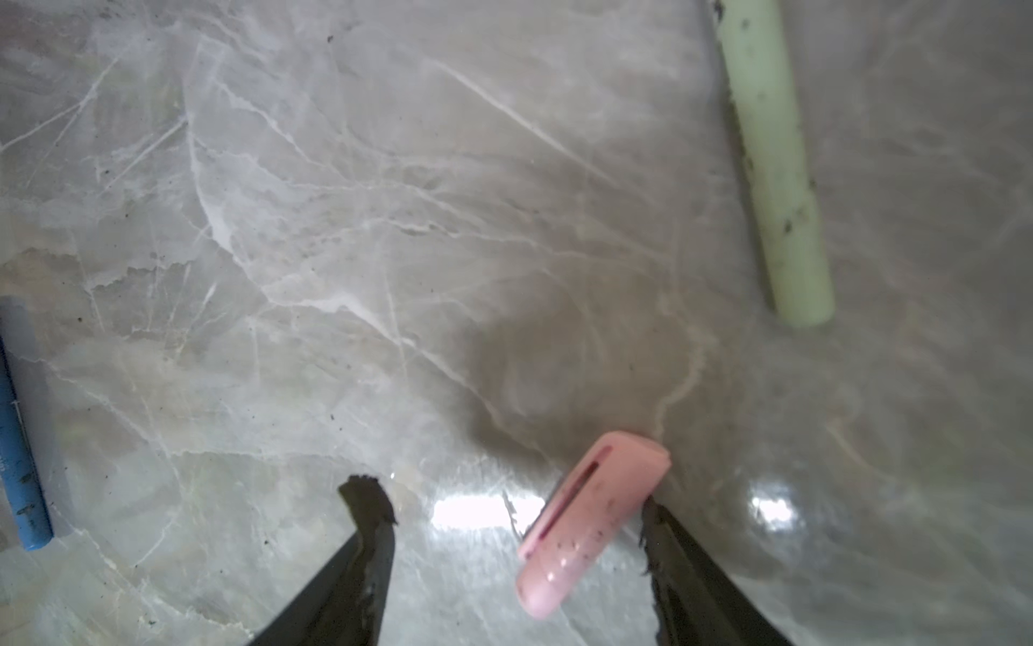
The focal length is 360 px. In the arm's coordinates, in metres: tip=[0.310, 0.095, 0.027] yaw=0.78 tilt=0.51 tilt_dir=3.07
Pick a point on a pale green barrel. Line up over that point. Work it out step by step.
Pale green barrel: at (776, 168)
Spot straight below the gripper: (531, 492)
Offset right in the picture ~ 0.057 m
Offset up in the picture ~ 0.082 m
Picture right, in the arm's axes = (cos(yaw), sin(yaw)) = (cos(0.78), sin(0.78)) = (0.711, 0.703)
Picture up, in the arm's axes = (-sin(yaw), cos(yaw)) = (-0.703, 0.711)
Move = offset right * picture right + offset up * picture up = 0.057 * (0.711, 0.703) + 0.082 * (-0.703, 0.711) = (-0.017, 0.098) m
Goal = tip + move = (0.310, 0.095) + (-0.017, 0.098) = (0.293, 0.193) m
Distance to move = sqrt((-0.017)**2 + 0.098**2) = 0.099 m
Already lined up (within 0.02 m)? 0.099 >= 0.02, so no
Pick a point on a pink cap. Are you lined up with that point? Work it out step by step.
Pink cap: at (593, 526)
Spot straight below the gripper: (531, 492)
Offset right in the picture ~ 0.021 m
Offset up in the picture ~ -0.002 m
Picture right, in the arm's axes = (cos(yaw), sin(yaw)) = (cos(0.78), sin(0.78)) = (0.711, 0.703)
Picture up, in the arm's axes = (-sin(yaw), cos(yaw)) = (-0.703, 0.711)
Move = offset right * picture right + offset up * picture up = 0.021 * (0.711, 0.703) + (-0.002) * (-0.703, 0.711) = (0.016, 0.013) m
Goal = tip + move = (0.310, 0.095) + (0.016, 0.013) = (0.326, 0.108) m
Distance to move = sqrt(0.016**2 + 0.013**2) = 0.021 m
Lined up (within 0.02 m)? 0.021 >= 0.02, so no
